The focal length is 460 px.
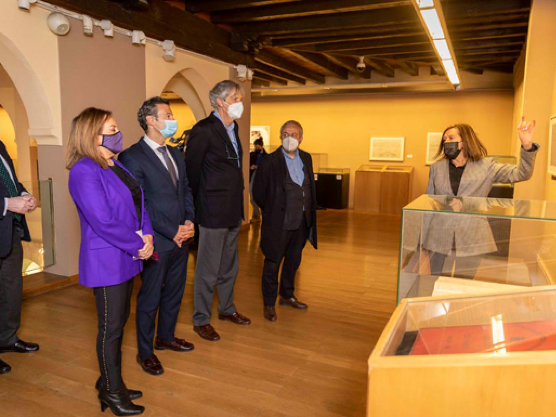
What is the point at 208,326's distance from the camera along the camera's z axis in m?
3.66

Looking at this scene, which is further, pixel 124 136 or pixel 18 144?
pixel 18 144

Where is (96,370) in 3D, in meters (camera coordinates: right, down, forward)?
(-1.22, 1.09, 3.11)

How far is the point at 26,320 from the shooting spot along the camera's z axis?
3980 millimetres

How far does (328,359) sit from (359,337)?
1.66 ft

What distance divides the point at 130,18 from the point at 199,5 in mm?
1257

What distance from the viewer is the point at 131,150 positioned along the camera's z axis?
292 centimetres

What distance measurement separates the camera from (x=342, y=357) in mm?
3370

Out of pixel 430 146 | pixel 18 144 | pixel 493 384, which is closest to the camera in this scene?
pixel 493 384

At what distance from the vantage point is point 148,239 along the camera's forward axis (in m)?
2.58

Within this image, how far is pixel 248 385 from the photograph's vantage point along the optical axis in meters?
2.94

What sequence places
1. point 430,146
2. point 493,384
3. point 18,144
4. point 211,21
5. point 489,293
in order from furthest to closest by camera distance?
point 430,146, point 18,144, point 211,21, point 489,293, point 493,384

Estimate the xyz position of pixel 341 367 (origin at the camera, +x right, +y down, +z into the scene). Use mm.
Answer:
(441, 1109, 3197)

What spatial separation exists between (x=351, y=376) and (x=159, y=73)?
15.6ft

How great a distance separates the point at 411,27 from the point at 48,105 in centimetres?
501

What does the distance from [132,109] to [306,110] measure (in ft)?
26.5

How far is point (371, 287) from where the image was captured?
16.7 feet

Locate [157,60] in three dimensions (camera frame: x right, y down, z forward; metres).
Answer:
(-1.60, -1.96, 6.15)

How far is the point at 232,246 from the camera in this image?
3754 millimetres

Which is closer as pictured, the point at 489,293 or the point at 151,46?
the point at 489,293

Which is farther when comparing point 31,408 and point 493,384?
point 31,408

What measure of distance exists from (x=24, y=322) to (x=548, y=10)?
6.47m

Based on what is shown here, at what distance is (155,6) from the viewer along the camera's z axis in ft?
19.1
